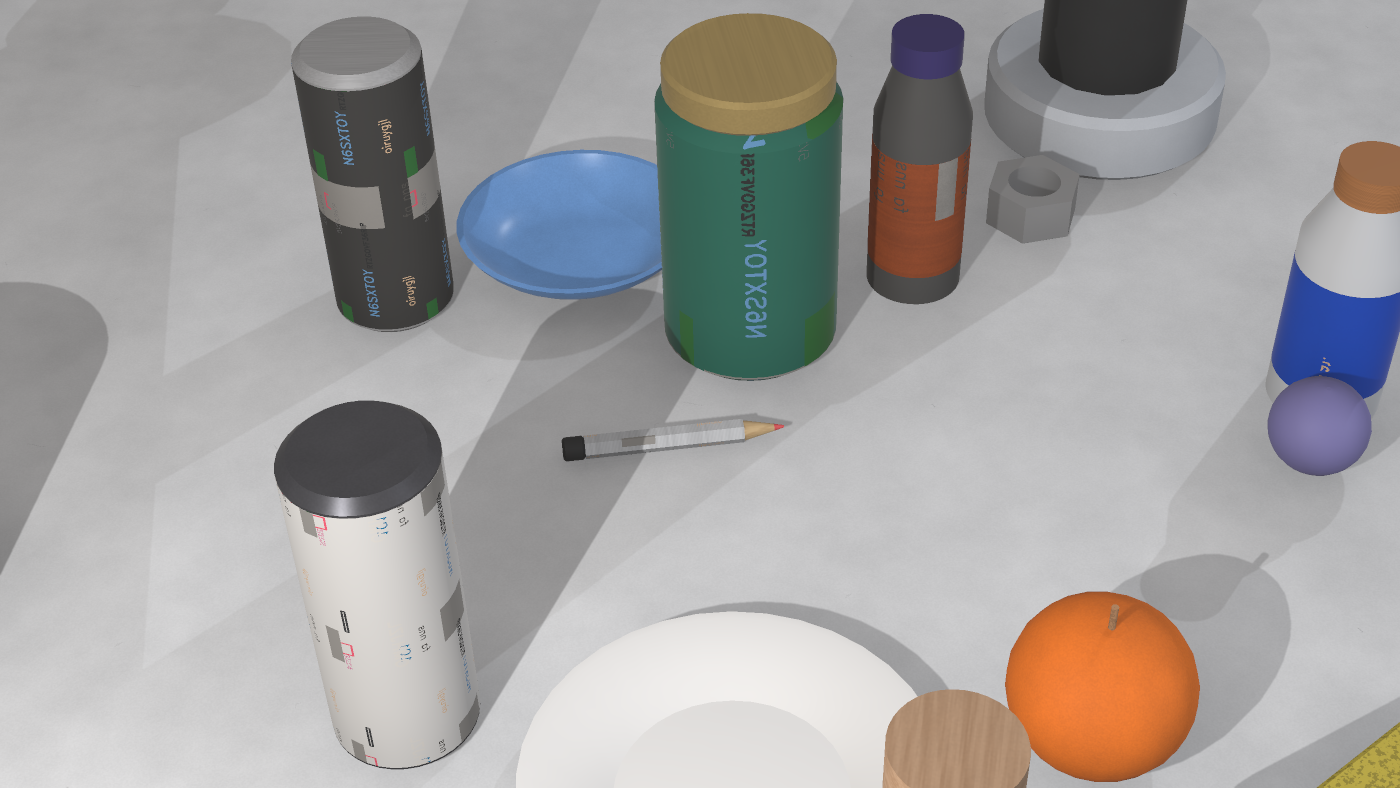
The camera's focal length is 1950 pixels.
What's the distance to the nut @ (1032, 199) from the camera position?
Answer:
Approximately 89.9 centimetres
Verify: the bottle @ (1345, 280) has smaller depth from the camera than point (626, 207).
Answer:
Yep
Calculate the distance from the bottle @ (1345, 280) to the can @ (375, 171).
Answer:
Approximately 39.1 centimetres
